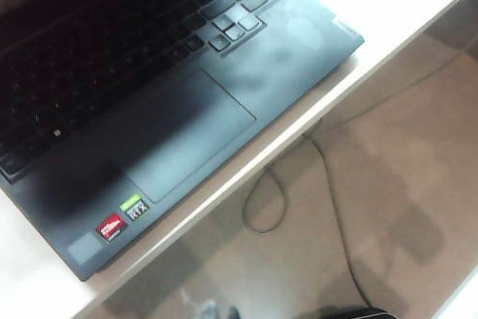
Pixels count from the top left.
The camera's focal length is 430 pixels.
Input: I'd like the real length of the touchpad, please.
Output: 11.6 cm
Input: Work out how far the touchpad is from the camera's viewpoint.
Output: 38.4 cm
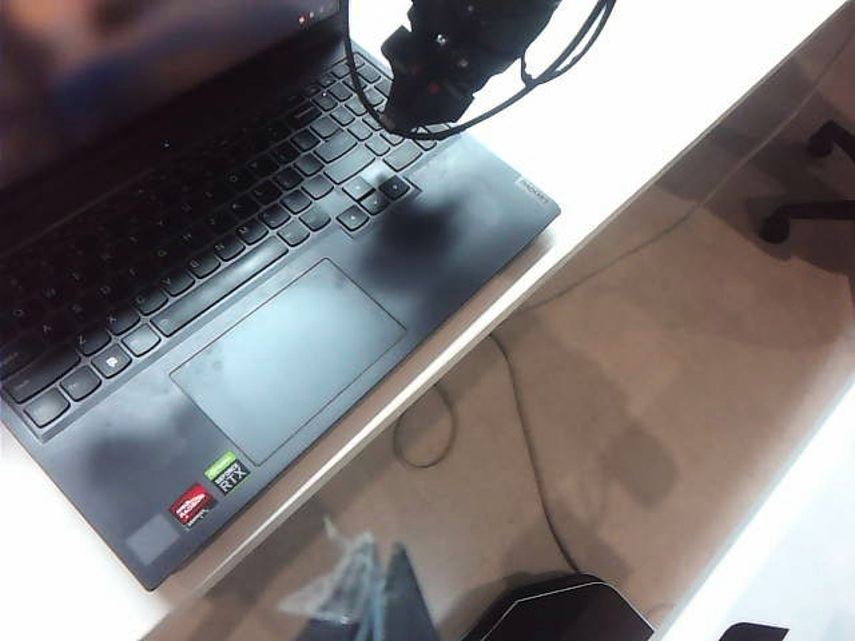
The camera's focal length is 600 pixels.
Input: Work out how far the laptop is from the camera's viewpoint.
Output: 39.0 cm
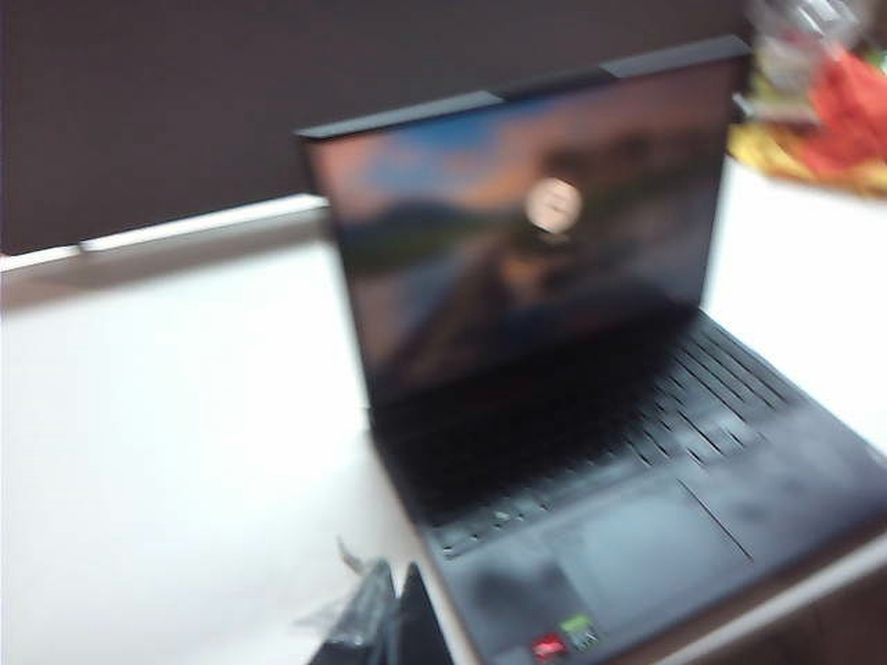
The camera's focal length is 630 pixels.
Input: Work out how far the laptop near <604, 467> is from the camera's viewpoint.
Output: 49.0 cm
